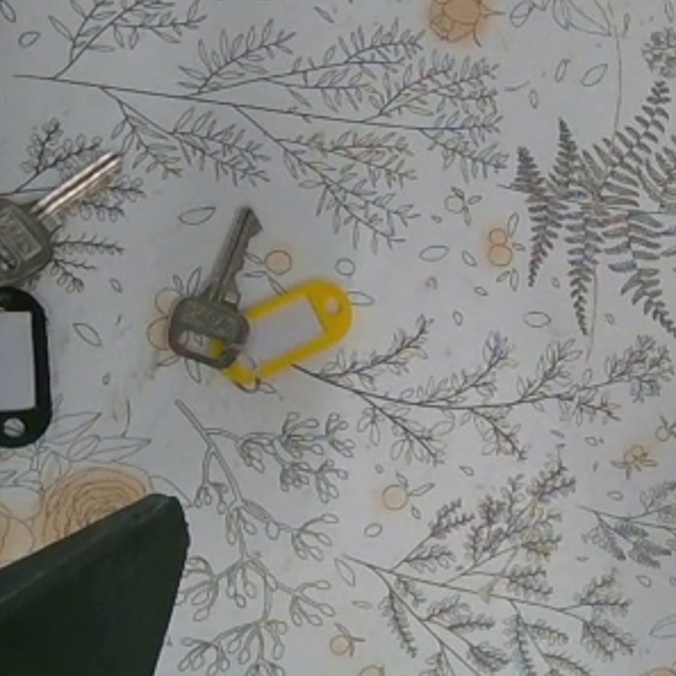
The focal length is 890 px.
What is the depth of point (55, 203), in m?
0.267
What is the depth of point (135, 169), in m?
0.275
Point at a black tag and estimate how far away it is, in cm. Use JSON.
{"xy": [7, 363], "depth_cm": 26.5}
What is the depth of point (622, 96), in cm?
32.6
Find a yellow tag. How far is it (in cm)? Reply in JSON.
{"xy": [285, 328], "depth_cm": 29.3}
